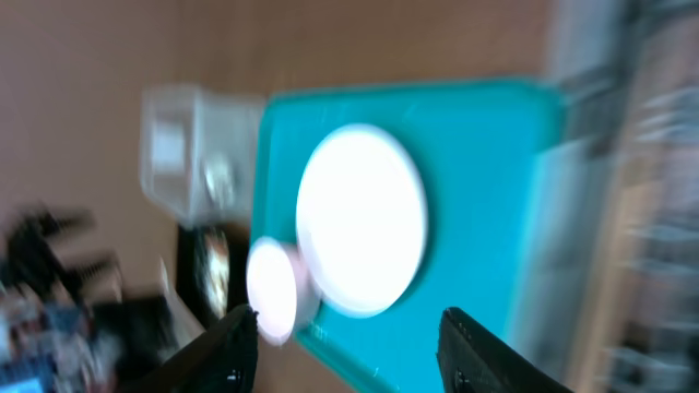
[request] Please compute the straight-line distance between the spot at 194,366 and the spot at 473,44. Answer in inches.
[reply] Estimated: 11.6 inches.
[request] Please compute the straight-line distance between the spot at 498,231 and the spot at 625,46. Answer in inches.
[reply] Estimated: 5.4 inches.
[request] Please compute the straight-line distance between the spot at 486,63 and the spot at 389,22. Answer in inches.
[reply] Estimated: 4.7 inches.
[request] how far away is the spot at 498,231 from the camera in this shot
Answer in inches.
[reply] It's roughly 10.4 inches from the lens.
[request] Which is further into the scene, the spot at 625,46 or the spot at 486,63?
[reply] I think the spot at 486,63.
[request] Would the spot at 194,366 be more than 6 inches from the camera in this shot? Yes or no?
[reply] no
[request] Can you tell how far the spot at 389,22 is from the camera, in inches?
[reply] Maybe 13.6 inches.
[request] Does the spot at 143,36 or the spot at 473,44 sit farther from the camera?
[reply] Looks like the spot at 143,36.
